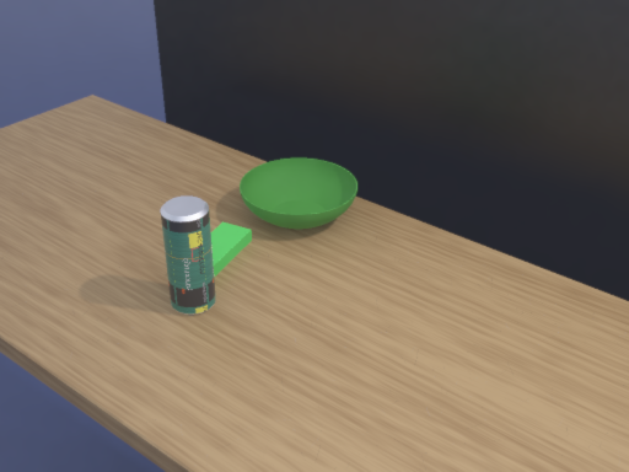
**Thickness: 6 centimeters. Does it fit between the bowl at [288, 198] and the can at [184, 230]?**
Yep

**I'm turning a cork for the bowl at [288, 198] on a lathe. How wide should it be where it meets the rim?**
16 centimeters

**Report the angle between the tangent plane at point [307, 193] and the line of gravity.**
58 deg

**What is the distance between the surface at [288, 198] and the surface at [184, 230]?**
31 centimeters

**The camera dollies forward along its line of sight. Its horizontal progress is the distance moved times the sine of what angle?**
58 deg

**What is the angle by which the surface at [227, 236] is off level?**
0 deg

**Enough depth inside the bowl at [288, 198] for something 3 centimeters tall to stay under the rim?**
Yep

